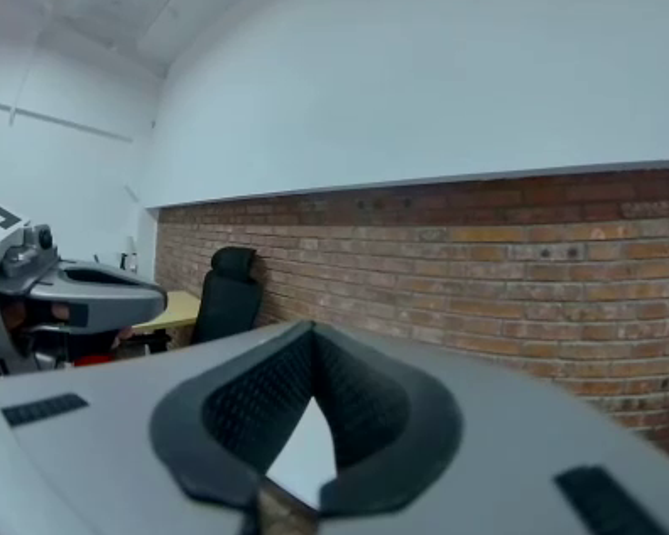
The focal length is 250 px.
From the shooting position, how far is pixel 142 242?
2130 millimetres

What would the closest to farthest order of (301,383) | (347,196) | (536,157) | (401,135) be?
1. (301,383)
2. (536,157)
3. (401,135)
4. (347,196)

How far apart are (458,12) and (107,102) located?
2918mm

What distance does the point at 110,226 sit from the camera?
1891 millimetres

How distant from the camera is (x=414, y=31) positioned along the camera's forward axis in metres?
0.615

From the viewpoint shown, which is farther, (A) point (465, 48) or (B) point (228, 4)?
(B) point (228, 4)

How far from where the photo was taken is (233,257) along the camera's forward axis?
1.239 metres

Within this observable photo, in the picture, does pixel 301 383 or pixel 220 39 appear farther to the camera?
pixel 220 39

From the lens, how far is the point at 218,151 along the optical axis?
1.261 meters

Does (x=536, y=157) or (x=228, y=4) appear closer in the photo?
(x=536, y=157)

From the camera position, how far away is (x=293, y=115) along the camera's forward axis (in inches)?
36.91

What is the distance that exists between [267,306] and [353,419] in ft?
4.124

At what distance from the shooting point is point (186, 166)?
1495mm

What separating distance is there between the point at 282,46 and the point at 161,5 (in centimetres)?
149.3

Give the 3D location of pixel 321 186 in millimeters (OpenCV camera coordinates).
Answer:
(-46, -292, 891)

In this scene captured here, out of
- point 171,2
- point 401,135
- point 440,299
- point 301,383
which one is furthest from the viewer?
point 171,2

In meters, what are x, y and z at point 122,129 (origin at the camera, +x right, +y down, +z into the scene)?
(-2.074, -1.214, 1.774)

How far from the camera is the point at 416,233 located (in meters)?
0.860

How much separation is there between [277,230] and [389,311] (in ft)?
2.134

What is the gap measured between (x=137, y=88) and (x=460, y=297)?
10.435 ft

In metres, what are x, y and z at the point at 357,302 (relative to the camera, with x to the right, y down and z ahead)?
(0.088, 0.139, 1.013)

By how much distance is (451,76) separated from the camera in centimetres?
59.0

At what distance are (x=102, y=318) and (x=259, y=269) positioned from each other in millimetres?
1192
